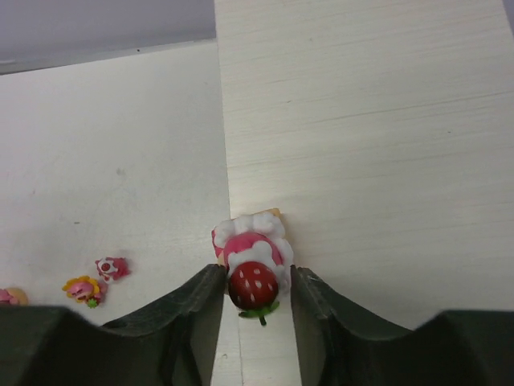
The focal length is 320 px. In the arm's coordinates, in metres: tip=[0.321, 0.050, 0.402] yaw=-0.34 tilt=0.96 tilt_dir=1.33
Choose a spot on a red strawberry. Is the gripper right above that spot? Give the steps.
Red strawberry: at (252, 281)
Spot straight below the gripper: (249, 231)
Error right in the image ~ 0.004 m
Error up in the image ~ -0.019 m
Image right, in the arm's axes = (cos(yaw), sin(yaw)) = (cos(-0.34), sin(-0.34)) = (0.943, -0.333)
Image up, in the arm's axes = (-sin(yaw), cos(yaw)) = (0.333, 0.943)
Move = error right * image right + error up * image up = 0.004 * (0.943, -0.333) + (-0.019) * (0.333, 0.943) = (-0.003, -0.019) m
Goal = tip + move = (0.321, 0.050) + (-0.003, -0.019) = (0.318, 0.031) m
Length of the move = sqrt((-0.003)**2 + (-0.019)**2) = 0.019 m
Lined up (within 0.02 m)? 0.019 < 0.02, so yes
